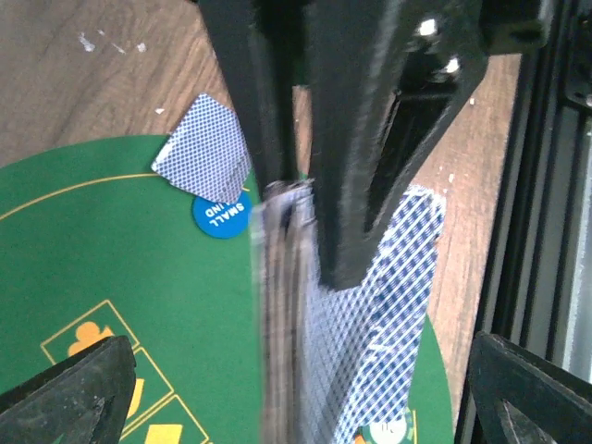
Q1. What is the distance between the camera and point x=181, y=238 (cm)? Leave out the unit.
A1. 30.0

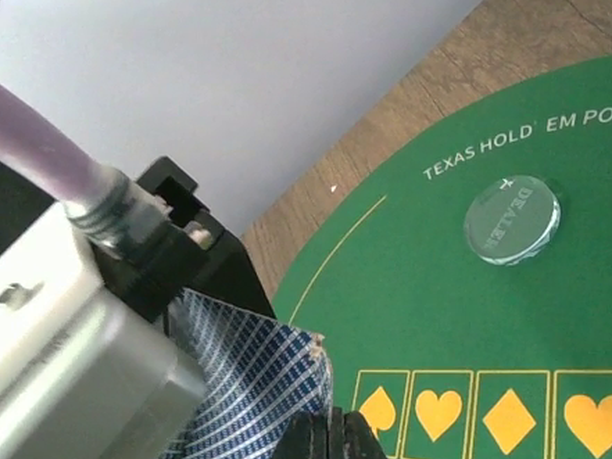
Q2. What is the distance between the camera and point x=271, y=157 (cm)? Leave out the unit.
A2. 61.4

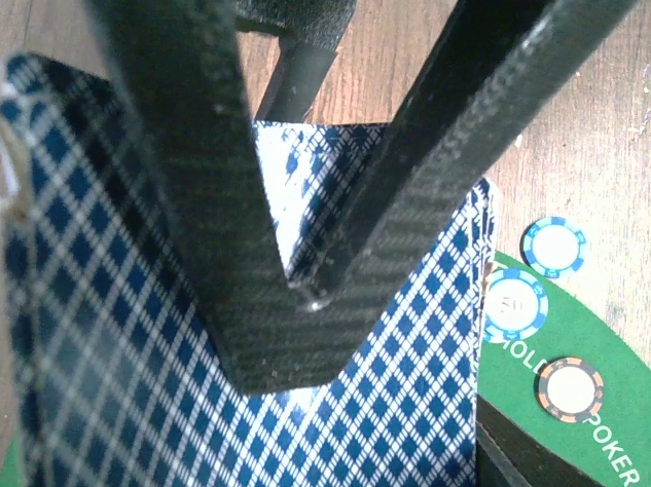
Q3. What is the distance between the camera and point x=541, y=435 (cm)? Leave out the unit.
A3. 25.0

